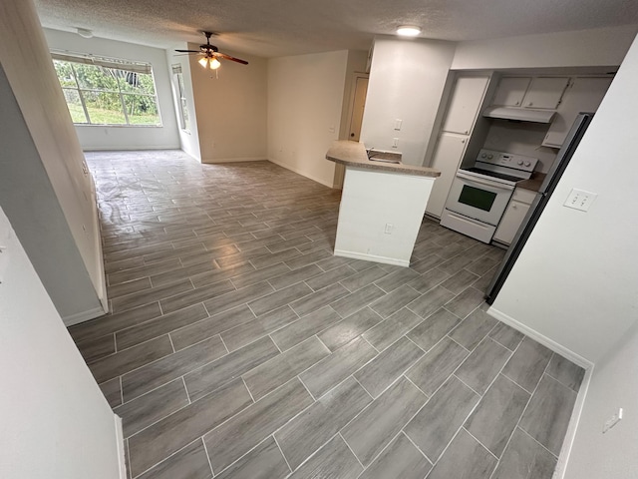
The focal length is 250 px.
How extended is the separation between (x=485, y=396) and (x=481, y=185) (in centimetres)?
274

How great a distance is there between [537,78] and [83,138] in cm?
876

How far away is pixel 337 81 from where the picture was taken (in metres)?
4.58

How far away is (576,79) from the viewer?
2.82 metres

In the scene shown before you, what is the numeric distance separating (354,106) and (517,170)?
2851mm

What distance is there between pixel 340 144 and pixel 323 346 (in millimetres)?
2427

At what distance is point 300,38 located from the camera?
147 inches

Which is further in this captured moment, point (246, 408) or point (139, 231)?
point (139, 231)

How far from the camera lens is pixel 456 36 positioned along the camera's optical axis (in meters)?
2.90

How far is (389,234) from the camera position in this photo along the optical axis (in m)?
2.74

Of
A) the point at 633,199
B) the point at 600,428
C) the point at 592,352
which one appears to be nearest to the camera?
the point at 600,428

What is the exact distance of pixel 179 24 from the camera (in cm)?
357

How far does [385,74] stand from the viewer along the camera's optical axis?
11.1 feet

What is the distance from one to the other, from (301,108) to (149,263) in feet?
14.9

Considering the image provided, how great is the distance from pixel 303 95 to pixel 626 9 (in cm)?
457

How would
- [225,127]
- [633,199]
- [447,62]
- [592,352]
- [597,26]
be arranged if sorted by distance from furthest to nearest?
1. [225,127]
2. [447,62]
3. [597,26]
4. [592,352]
5. [633,199]

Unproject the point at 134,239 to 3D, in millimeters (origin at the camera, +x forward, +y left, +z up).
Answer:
(2812, 2044, -6)

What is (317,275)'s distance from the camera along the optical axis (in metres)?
2.53

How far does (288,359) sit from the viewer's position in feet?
5.55

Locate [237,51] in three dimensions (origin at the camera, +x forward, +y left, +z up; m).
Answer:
(5.41, 1.73, 4.00)

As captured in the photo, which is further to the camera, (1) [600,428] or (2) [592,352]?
(2) [592,352]

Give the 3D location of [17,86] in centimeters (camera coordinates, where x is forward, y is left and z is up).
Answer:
(135, 160, 81)

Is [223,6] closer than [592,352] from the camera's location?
No
